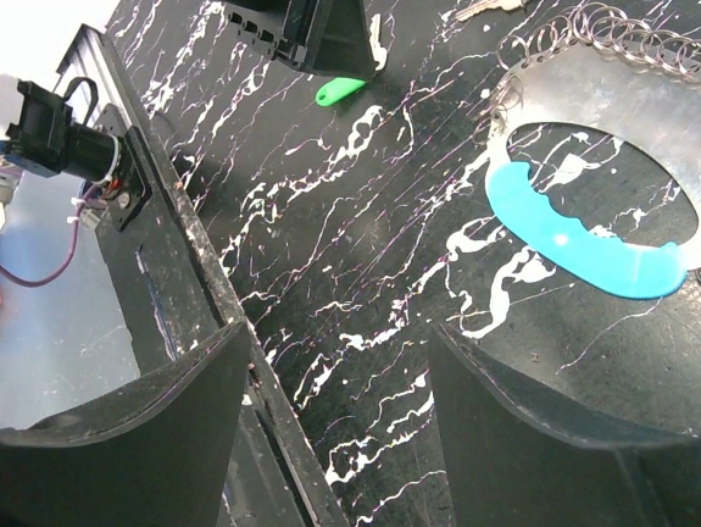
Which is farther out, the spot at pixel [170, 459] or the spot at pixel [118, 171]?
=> spot at pixel [118, 171]
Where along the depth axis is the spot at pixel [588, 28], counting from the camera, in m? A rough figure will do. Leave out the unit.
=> 0.28
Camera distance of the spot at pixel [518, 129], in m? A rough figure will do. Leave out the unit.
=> 0.30
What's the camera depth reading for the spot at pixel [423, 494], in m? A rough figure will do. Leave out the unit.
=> 0.29
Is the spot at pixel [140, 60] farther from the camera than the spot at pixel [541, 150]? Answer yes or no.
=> Yes.
